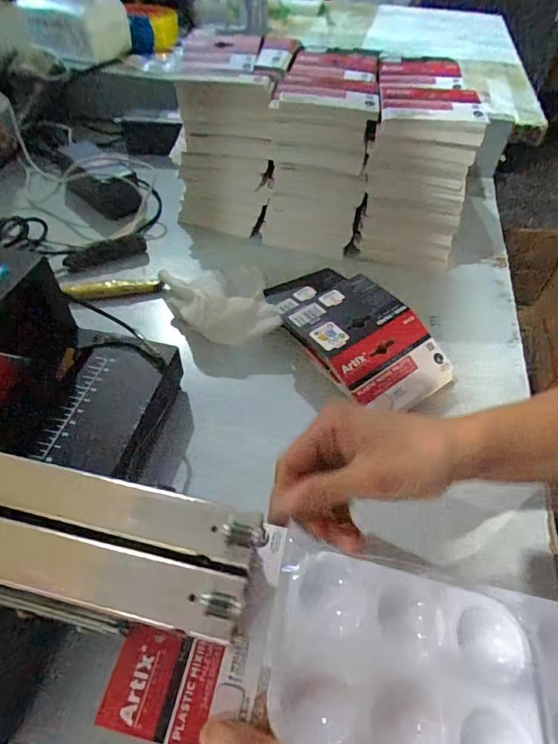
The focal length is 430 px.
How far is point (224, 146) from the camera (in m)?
0.49
